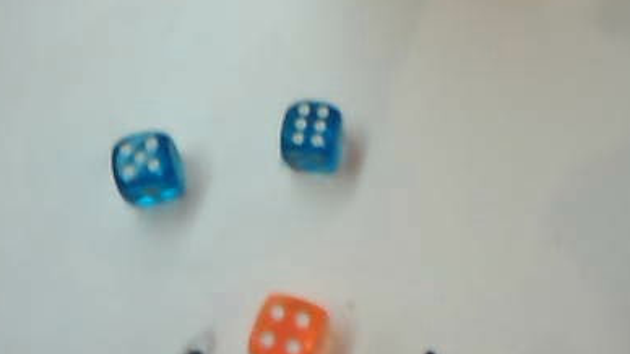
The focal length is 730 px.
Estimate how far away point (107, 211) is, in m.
0.155
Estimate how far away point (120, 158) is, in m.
0.148
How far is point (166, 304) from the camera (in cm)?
14.6
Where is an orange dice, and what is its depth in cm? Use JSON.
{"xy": [288, 336], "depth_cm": 13.0}
